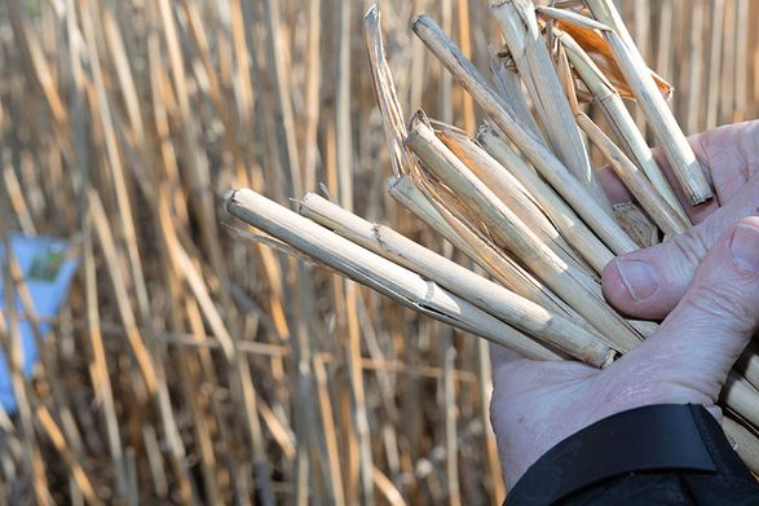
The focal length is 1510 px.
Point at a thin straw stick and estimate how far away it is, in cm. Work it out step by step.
Position in the image: (375, 272)
Edge pixels: (228, 197), (554, 357)
Apparent span = sqrt((554 - 228)**2 + (357 - 197)**2) = 363 px
Actual span ~ 12.5 cm
Distance = focal length * actual span / apparent span = 1510 * 12.5 / 363 = 52.0 cm
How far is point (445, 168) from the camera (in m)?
0.551
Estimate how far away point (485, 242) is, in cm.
56.7
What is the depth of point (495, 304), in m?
0.538
